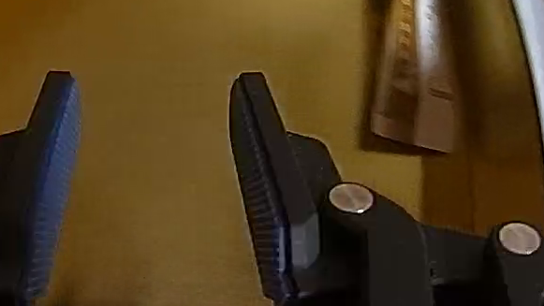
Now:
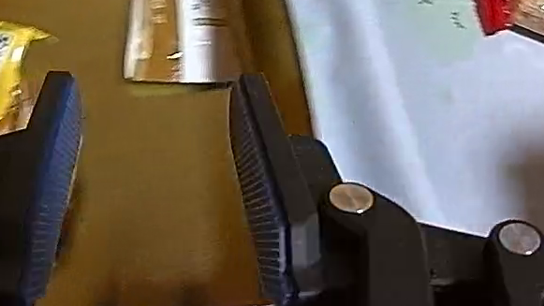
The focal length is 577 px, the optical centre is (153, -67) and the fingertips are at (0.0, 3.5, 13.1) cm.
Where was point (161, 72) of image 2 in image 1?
[402, 132]
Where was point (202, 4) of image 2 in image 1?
[436, 76]
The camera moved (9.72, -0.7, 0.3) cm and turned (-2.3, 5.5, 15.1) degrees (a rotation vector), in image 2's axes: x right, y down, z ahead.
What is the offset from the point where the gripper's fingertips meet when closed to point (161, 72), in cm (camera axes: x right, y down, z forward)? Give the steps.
Same point in image 1: (402, 132)
Lens distortion: too large to triangulate
Estimated depth ≈ 23.0 cm
Right of the camera ≈ 0.3 cm
Down from the camera ≈ 5.7 cm
Offset = (right, down, depth) − fingertips = (0.3, 5.7, 23.0) − (0.0, 3.5, 13.1) = (0.3, 2.2, 9.9) cm
Would the fingertips close on that exact spot? no
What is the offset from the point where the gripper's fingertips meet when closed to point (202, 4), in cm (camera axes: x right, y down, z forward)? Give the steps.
Same point in image 1: (436, 76)
Lens distortion: too large to triangulate
Estimated depth ≈ 25.1 cm
Right of the camera = (x − centre x) × depth ÷ focal length = (202 − 153) × 25.1 ÷ 577 = 2.1 cm
Down from the camera = (y − centre y) × depth ÷ focal length = (4 − (-67)) × 25.1 ÷ 577 = 3.1 cm
Offset = (right, down, depth) − fingertips = (2.1, 3.1, 25.1) − (0.0, 3.5, 13.1) = (2.1, -0.4, 12.0) cm
Would the fingertips close on that exact spot? no
